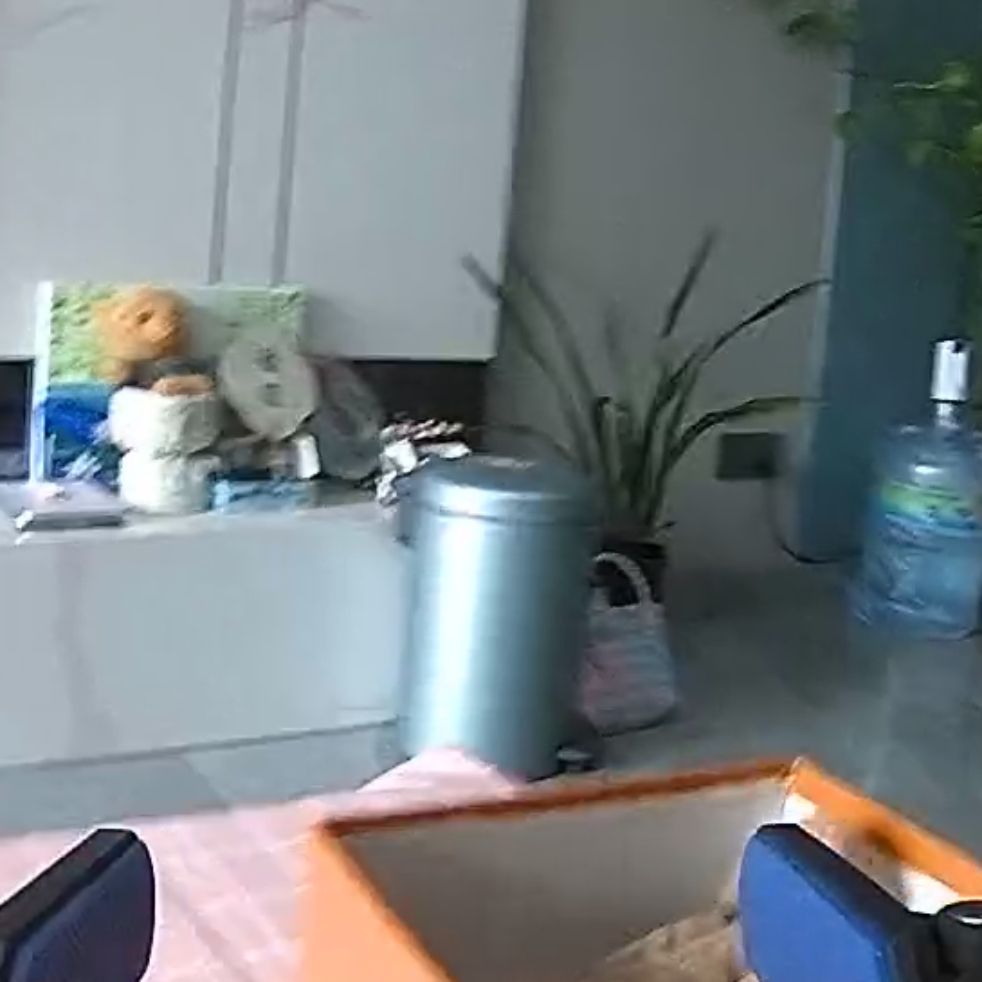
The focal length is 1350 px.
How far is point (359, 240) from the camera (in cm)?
196.7
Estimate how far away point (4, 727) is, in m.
1.589
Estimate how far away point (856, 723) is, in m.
2.037
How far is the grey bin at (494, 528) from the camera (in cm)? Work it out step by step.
Real span ≈ 22.2 cm
Opposite edges: (411, 605), (583, 625)
Apparent span = √((583 - 411)² + (625 - 605)²) = 173 px
Distance = focal length × real span / apparent span = 1350 × 22.2 / 173 = 173.2 cm
